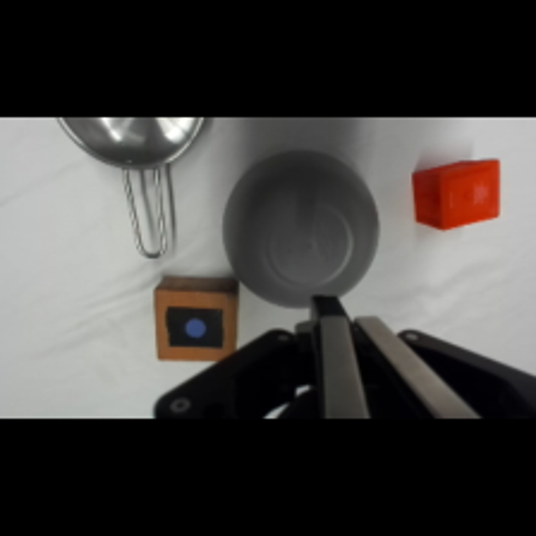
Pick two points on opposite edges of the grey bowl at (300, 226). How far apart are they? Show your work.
Actual size: about 15.7 cm
Edge pixels: (227, 251), (373, 206)
Size in the image = sqrt((373 - 227)^2 + (251 - 206)^2) = 153 px
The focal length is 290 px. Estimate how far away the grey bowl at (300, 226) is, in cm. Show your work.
Depth = focal length * actual size / size in the image = 290 * 15.7 / 153 = 29.8 cm
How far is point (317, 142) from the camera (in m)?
0.313
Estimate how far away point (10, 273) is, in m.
0.336
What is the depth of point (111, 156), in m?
0.266
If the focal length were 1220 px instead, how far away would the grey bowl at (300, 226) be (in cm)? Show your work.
Depth = focal length * actual size / size in the image = 1220 * 15.7 / 153 = 125.2 cm
